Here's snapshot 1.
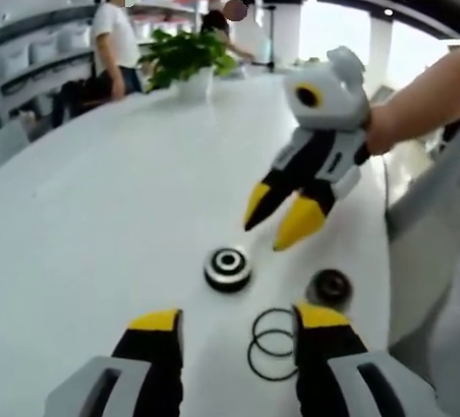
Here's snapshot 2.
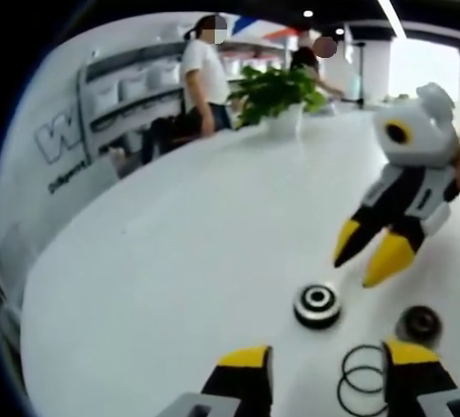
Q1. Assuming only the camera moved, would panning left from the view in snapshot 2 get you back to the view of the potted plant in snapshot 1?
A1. No.

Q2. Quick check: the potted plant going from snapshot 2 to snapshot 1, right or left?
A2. Left.

